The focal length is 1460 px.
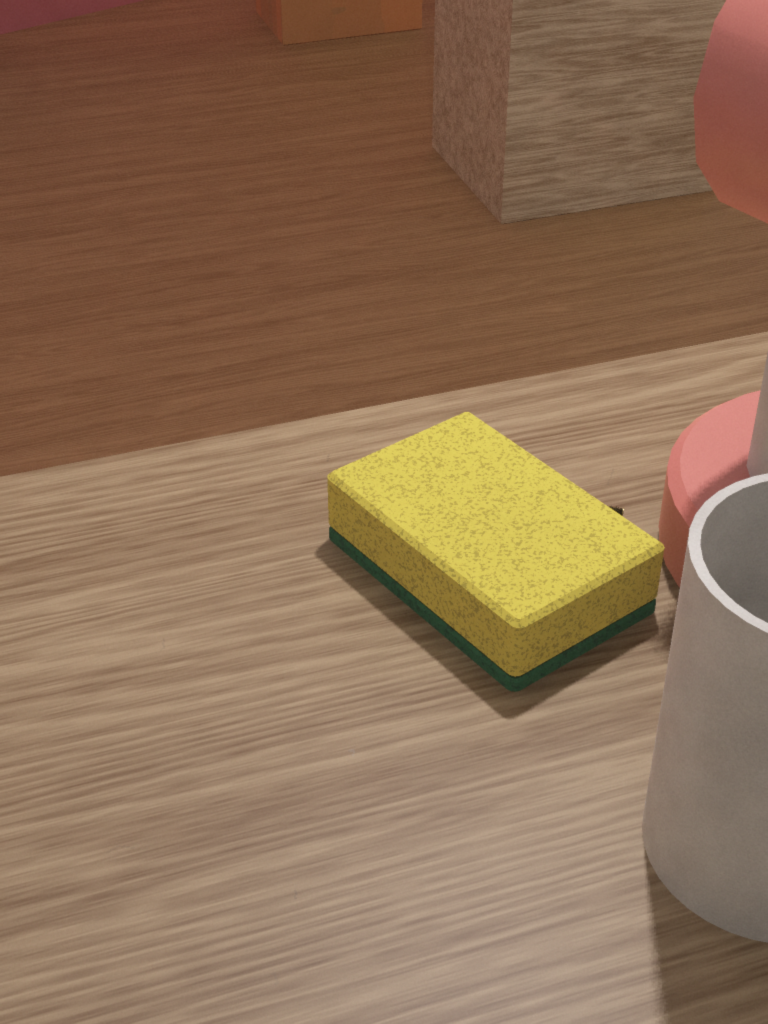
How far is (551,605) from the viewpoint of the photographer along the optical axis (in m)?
0.463

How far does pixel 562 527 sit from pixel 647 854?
11.9 cm

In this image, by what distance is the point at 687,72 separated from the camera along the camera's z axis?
95.37 inches

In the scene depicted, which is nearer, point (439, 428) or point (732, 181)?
point (732, 181)

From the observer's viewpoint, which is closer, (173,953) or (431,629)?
(173,953)

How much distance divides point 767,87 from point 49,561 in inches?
11.49

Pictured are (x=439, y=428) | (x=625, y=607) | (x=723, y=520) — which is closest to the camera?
(x=723, y=520)

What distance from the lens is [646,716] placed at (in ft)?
1.530

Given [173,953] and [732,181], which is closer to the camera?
[173,953]

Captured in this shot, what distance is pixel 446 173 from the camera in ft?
8.676

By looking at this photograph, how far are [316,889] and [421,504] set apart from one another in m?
0.146

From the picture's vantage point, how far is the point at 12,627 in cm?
50.0

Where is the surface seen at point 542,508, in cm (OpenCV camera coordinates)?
(5.5, -0.1, 50.2)

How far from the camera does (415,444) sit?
533 mm

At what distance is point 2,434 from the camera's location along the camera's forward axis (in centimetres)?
198.7

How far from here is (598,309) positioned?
7.396 ft

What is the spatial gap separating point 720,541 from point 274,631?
0.560 ft

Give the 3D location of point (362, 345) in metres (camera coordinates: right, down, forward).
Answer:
(-0.032, -0.248, 2.170)

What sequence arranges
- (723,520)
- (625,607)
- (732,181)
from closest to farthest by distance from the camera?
(723,520)
(732,181)
(625,607)

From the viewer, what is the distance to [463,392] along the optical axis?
61.7cm

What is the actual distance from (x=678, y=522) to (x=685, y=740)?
13.6 cm

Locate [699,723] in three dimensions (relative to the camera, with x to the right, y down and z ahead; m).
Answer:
(0.080, 0.054, 0.372)

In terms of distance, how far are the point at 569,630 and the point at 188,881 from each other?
0.481 feet
